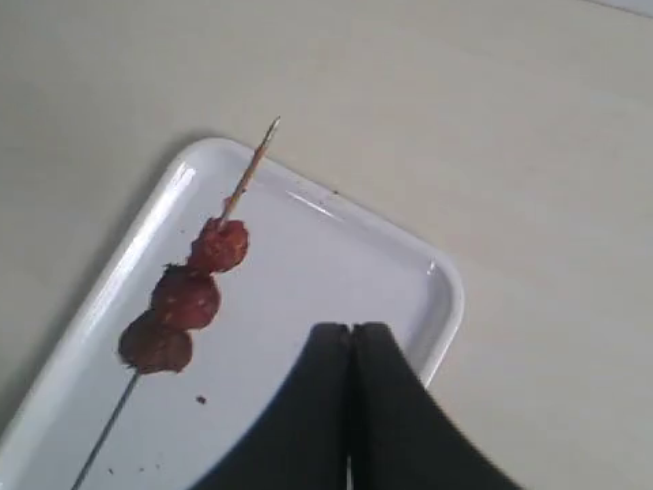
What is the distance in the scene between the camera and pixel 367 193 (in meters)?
0.382

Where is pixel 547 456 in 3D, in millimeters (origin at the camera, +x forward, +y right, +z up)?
(330, 106, -101)

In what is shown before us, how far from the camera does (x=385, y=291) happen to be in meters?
0.366

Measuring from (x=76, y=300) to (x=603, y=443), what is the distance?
304 millimetres

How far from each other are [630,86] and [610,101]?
13 mm

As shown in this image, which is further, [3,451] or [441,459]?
[3,451]

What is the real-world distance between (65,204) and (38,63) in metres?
0.112

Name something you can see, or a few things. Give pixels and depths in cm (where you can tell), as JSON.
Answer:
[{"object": "skewer", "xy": [187, 297]}, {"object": "tray", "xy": [365, 279], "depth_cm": 37.1}]

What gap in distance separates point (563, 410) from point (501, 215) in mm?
101

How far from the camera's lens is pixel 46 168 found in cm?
44.9

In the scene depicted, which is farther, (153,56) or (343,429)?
(153,56)

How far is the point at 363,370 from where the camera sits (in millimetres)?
99

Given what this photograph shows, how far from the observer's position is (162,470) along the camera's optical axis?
38.4cm

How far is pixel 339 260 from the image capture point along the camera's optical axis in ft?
1.237

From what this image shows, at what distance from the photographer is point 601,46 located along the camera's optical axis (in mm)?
362

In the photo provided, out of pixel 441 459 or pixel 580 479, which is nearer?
pixel 441 459

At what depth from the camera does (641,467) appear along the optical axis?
31.8 cm

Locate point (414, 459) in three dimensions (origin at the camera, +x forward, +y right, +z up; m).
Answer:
(0.078, 0.010, -0.024)
